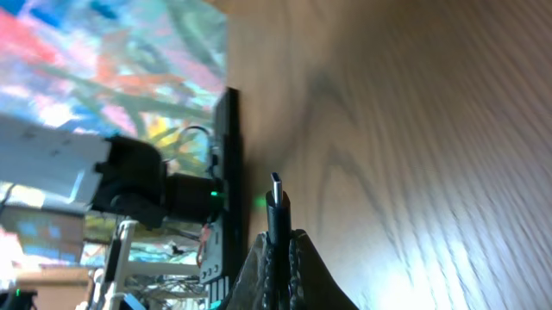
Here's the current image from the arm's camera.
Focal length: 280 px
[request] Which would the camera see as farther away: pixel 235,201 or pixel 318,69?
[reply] Pixel 235,201
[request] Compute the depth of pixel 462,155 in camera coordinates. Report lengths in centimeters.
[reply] 15.0 cm
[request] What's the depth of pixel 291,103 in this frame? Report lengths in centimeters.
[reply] 32.1 cm
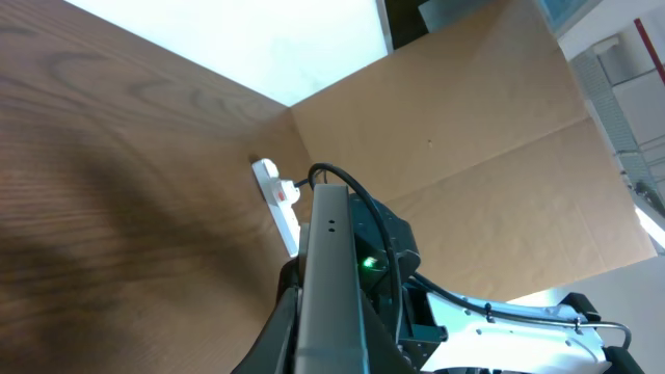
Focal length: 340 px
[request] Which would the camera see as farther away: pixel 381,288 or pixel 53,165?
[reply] Pixel 53,165
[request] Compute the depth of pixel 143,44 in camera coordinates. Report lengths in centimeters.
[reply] 51.0 cm
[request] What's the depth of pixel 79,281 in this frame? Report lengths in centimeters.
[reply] 28.5 cm
